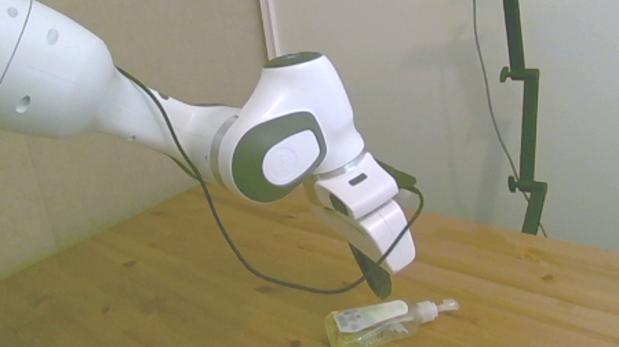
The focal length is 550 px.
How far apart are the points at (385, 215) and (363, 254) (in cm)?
11.6
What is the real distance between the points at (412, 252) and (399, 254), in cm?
1.8
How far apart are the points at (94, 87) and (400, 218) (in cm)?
34.0
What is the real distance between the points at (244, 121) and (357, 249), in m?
0.254
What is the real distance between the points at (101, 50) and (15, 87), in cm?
7.7
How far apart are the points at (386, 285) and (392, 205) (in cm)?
16.8
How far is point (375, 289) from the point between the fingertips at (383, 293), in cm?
2.2
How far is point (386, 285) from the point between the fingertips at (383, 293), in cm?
2.2
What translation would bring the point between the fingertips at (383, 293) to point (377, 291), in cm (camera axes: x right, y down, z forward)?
-1.1, -0.9, -1.7
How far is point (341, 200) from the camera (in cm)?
59.2
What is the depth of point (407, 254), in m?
0.599
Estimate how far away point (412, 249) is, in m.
0.602
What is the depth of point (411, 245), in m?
0.601
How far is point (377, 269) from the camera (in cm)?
69.0
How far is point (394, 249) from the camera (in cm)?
59.2
